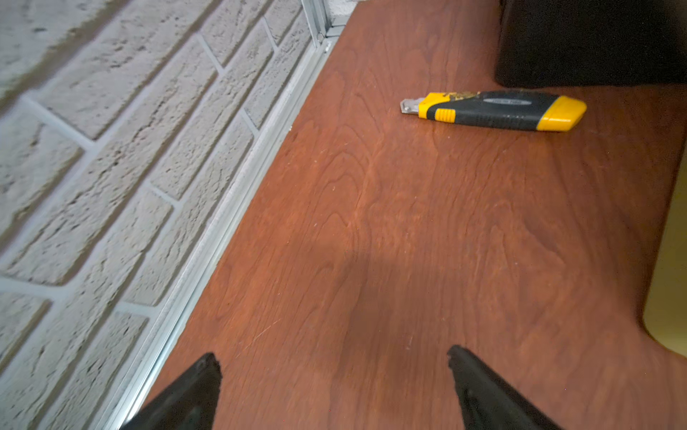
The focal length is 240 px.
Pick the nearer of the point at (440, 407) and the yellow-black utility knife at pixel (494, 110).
It looks like the point at (440, 407) is nearer.

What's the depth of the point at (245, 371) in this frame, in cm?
Roughly 19.8 centimetres.

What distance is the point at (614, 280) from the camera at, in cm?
16.1 centimetres, roughly.

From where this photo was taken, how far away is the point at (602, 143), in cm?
Looks like 20.3 centimetres.

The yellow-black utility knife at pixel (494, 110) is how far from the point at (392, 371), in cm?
Somewhere around 22.9 centimetres.

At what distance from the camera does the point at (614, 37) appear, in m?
It's roughly 0.188 metres from the lens.

